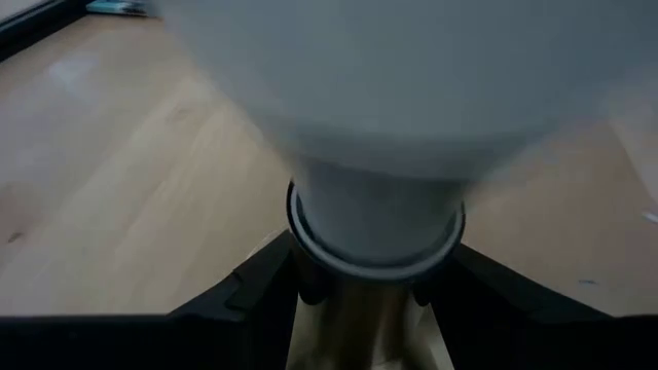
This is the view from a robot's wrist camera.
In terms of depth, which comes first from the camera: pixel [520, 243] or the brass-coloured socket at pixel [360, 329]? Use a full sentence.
For pixel [520, 243] versus the brass-coloured socket at pixel [360, 329], closer to the camera is the brass-coloured socket at pixel [360, 329].
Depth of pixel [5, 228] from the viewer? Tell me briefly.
The z-distance from the camera to pixel [5, 228] is 0.175 m.
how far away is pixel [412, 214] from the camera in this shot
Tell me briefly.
Measured from the camera, pixel [412, 214] is 0.060 m away.
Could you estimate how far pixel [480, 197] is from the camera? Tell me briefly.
The range from the camera to pixel [480, 197] is 0.174 m.
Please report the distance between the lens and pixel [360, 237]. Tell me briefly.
Pixel [360, 237] has a depth from the camera of 0.066 m.
